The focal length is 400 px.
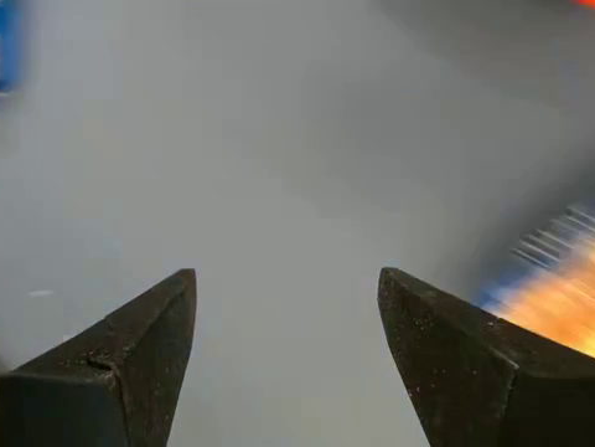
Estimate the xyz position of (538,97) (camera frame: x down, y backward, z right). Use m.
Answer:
(-0.051, -0.171, 0.097)

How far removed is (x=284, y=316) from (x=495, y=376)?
17.7 cm

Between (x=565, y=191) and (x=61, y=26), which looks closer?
(x=565, y=191)

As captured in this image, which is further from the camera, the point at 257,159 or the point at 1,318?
the point at 1,318

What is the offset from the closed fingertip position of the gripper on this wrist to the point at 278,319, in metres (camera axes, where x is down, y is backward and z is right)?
(0.039, -0.131, -0.012)

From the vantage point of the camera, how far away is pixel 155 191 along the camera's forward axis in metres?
0.243

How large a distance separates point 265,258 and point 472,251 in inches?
4.18

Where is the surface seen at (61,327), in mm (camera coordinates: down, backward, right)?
(84, -310, -192)

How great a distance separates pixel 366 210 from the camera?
0.673ft

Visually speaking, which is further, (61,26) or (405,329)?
(61,26)

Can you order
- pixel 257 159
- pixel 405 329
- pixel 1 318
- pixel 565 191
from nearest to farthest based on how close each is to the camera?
pixel 405 329, pixel 565 191, pixel 257 159, pixel 1 318

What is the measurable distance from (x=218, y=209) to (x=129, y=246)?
7.7cm

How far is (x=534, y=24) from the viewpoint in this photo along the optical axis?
0.538 ft

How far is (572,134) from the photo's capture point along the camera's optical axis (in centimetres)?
17.1

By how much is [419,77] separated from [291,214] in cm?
9.0

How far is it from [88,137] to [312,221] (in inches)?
6.14

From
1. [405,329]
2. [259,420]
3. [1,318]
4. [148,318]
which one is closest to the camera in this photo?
[148,318]

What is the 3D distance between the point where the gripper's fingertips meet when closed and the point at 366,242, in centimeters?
10.6

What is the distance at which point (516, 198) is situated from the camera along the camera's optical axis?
183 millimetres

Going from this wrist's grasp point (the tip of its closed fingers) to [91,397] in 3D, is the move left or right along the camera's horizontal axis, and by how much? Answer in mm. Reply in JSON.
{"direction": "left", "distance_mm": 25}

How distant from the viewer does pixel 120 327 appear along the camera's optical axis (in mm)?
69

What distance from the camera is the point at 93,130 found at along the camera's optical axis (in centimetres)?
24.5

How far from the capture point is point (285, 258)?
0.227 m

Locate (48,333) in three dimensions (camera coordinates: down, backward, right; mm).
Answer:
(92, -317, -208)

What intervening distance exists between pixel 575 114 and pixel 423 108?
57mm

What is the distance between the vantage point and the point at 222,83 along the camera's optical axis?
0.210m

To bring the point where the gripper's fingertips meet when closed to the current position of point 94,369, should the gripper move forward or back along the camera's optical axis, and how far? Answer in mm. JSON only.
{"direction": "back", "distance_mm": 54}
